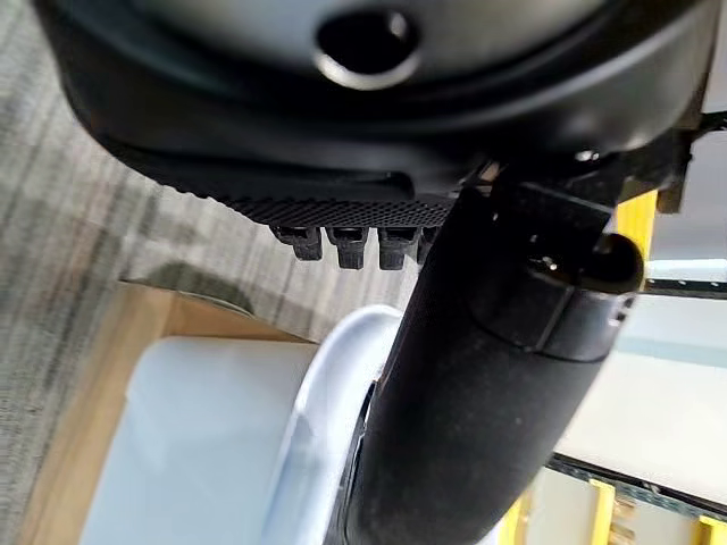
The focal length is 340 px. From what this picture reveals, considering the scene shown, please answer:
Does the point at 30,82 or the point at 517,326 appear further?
the point at 30,82

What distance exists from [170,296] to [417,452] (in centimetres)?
37.8

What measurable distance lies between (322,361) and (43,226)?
0.429 meters

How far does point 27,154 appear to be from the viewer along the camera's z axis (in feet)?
1.232

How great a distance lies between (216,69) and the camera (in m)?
0.049

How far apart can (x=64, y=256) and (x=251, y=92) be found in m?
0.506

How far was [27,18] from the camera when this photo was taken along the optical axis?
0.360 m

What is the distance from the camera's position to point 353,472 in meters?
0.092

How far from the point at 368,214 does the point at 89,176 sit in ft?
1.652

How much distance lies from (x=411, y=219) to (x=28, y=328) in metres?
0.514

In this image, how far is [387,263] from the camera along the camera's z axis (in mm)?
164

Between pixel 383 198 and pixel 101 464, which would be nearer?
pixel 383 198

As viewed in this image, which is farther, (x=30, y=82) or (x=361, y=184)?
(x=30, y=82)

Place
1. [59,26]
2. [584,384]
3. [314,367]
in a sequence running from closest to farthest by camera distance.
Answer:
1. [59,26]
2. [584,384]
3. [314,367]

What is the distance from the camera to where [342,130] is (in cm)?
5.4

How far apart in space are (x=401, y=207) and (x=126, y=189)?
1.711 ft

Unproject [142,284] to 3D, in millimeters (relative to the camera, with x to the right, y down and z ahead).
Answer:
(-296, -3, 431)

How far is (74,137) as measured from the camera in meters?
0.407

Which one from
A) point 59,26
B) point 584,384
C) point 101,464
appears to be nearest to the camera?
point 59,26

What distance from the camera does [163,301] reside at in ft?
1.229

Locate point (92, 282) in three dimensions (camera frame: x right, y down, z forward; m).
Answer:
(-0.362, -0.006, 0.434)

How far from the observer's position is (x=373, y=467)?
0.273ft

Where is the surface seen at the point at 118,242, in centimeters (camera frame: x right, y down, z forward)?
(-34.3, -5.9, 45.2)
